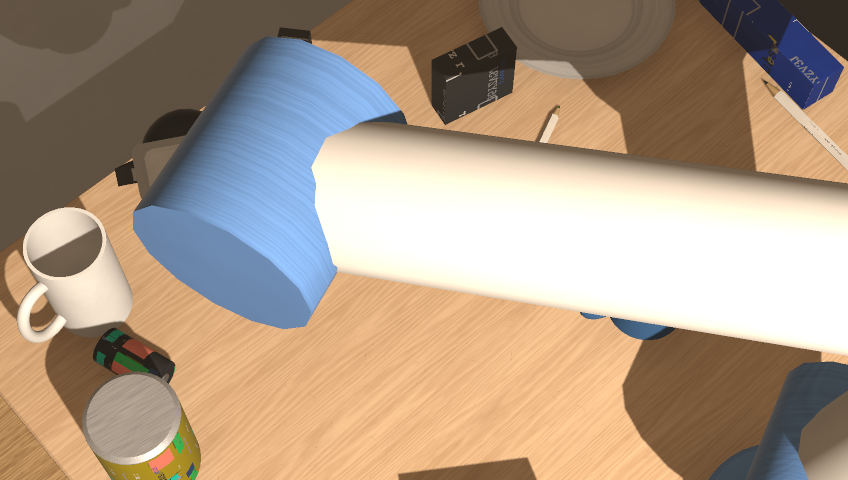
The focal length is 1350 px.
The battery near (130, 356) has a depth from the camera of 111.2 centimetres.
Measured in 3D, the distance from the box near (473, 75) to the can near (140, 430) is 43.9 centimetres.
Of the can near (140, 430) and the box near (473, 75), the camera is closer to the can.
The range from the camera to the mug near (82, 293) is 108.4 centimetres.
